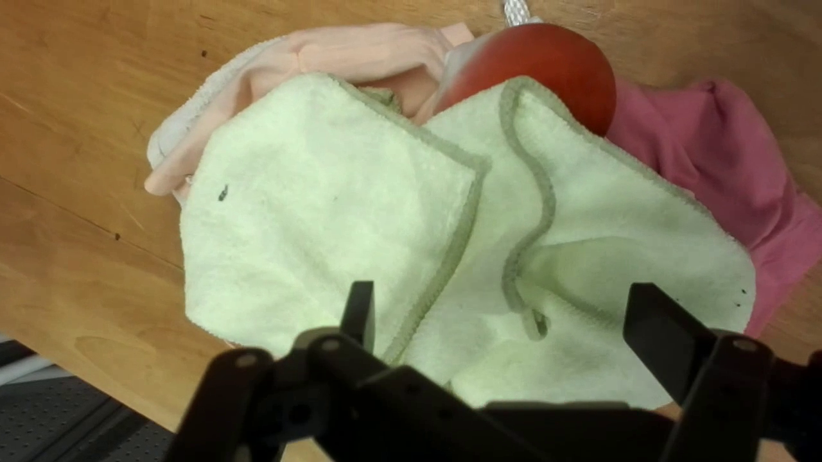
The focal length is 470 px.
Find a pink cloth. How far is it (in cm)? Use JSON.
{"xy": [695, 130], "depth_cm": 25.2}
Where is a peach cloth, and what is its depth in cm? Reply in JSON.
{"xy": [377, 55], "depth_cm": 26.0}
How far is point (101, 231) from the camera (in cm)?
39.8
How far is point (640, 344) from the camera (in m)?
0.15
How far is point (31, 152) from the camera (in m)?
0.40
